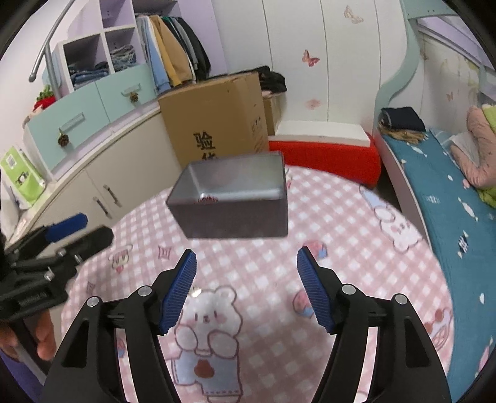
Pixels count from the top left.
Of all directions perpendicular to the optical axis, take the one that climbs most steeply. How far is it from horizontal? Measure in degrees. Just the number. 48
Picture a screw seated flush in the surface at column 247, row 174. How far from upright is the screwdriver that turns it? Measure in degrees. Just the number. 88
